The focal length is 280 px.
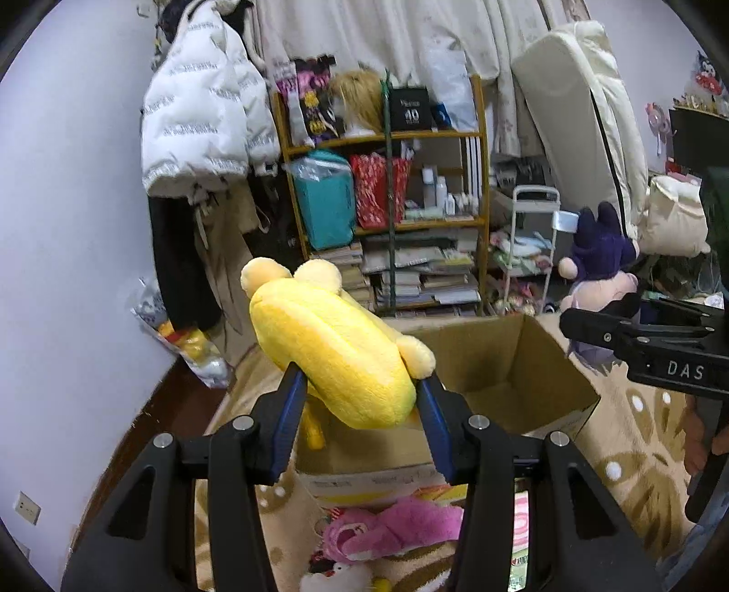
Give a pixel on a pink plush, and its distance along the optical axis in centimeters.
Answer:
(397, 528), 14.8 centimeters

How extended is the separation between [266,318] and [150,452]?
6.7cm

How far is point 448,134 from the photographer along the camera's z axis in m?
0.799

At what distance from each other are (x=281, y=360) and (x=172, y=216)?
827 mm

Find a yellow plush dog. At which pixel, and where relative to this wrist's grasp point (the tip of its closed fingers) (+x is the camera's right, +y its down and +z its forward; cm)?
(333, 360), offset (-0.9, -1.3, -3.4)

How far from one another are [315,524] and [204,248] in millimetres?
825

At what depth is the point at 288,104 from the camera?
721 millimetres

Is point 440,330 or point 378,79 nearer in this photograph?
point 440,330

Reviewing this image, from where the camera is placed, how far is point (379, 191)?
887 mm

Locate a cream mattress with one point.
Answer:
[579, 128]

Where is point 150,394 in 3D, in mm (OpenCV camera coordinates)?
(-819, 380, 818)

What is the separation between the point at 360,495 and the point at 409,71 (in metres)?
1.146

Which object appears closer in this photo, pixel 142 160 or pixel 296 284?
pixel 296 284

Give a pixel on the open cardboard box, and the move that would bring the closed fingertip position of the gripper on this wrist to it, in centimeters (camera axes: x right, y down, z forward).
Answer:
(515, 364), offset (18.9, 4.9, 16.9)

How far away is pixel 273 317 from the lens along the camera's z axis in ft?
0.340

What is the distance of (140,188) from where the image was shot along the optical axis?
759 millimetres

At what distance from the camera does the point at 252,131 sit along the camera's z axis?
65.7cm

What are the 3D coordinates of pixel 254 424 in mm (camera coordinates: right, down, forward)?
(-31, 38, 73)

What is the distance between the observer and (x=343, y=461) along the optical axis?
269mm

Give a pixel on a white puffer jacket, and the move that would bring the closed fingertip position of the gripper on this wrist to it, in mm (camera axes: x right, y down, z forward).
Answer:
(201,119), offset (-371, -448, 348)

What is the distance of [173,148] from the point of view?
44.3cm

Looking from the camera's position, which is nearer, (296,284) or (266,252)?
(296,284)
